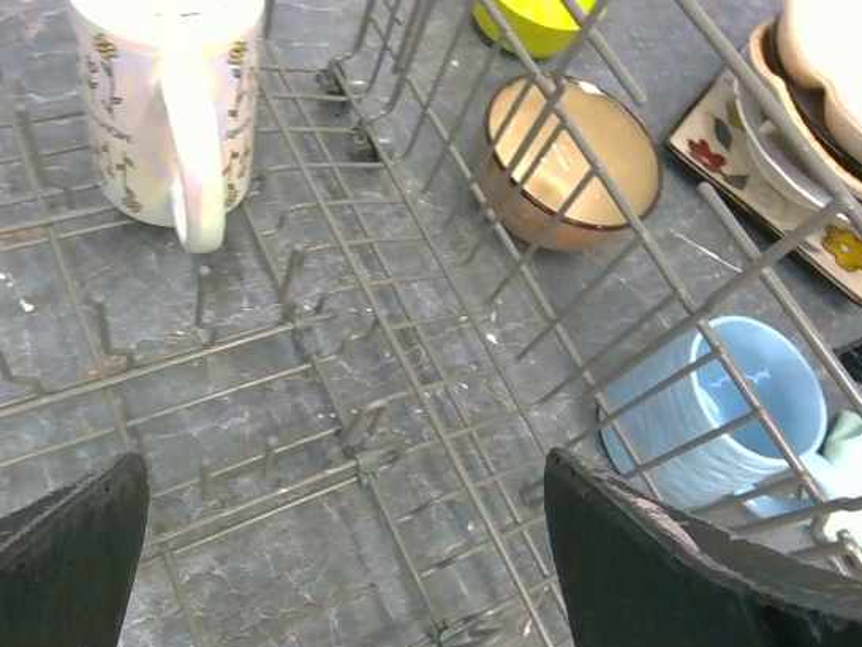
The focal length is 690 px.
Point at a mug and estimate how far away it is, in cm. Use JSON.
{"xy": [166, 62], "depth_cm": 28.6}
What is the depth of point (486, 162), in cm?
42.4
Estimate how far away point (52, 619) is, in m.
0.099
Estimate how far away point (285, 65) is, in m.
0.503
